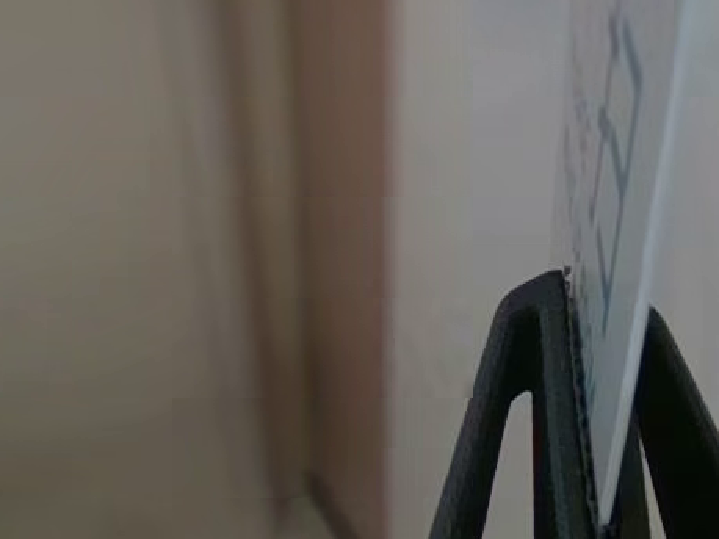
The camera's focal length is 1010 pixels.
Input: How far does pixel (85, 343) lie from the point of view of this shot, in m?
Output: 0.899 m
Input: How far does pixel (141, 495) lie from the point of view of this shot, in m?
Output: 1.033 m
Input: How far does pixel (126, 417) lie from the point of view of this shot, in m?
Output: 0.968 m
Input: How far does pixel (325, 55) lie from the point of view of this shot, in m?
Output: 0.810 m
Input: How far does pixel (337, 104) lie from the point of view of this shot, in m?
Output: 0.818 m
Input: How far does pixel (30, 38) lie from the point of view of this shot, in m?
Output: 0.738 m
